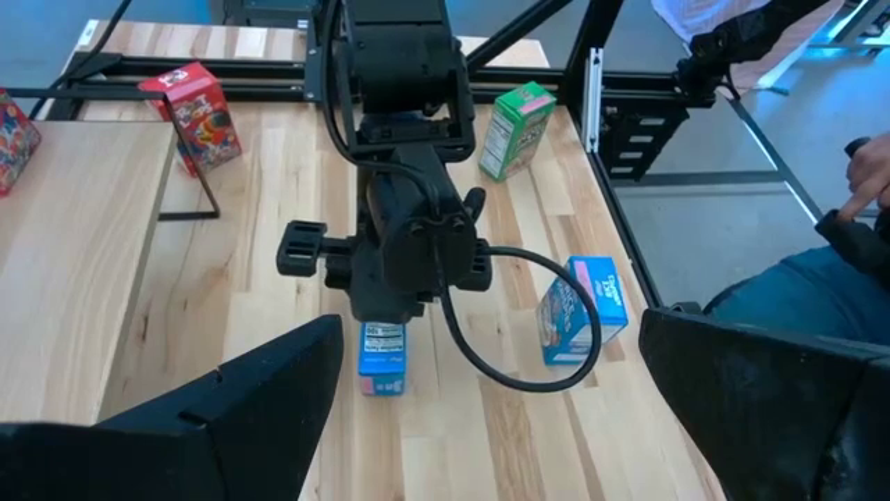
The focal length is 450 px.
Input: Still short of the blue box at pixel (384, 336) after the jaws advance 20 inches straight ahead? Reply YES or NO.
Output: NO
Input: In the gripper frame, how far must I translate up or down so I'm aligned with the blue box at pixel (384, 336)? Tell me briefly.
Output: Roughly 6.4 inches down.
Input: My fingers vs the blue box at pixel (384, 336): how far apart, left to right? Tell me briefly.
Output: That's 2.9 inches to the left.
